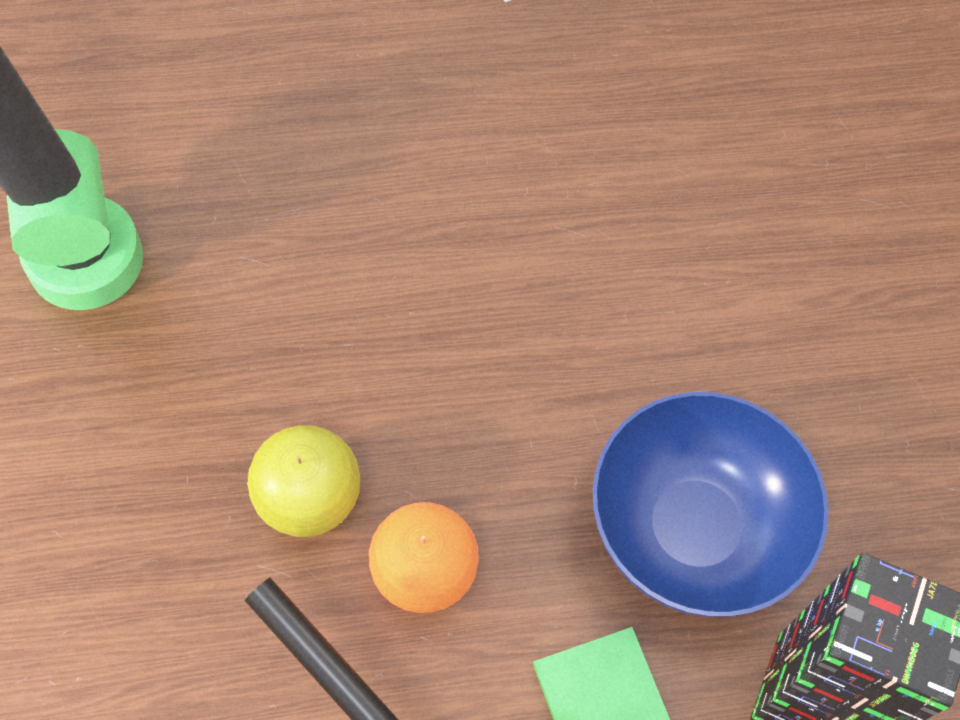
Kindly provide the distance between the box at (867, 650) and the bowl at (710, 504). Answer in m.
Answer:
0.260
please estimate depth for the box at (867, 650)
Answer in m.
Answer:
0.736
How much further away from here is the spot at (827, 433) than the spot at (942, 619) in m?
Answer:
0.274
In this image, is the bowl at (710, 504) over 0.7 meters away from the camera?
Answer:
Yes
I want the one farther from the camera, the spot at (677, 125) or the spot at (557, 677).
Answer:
spot at (677, 125)
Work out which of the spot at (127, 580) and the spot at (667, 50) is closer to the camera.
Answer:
spot at (127, 580)
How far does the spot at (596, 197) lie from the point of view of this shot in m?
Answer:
1.107
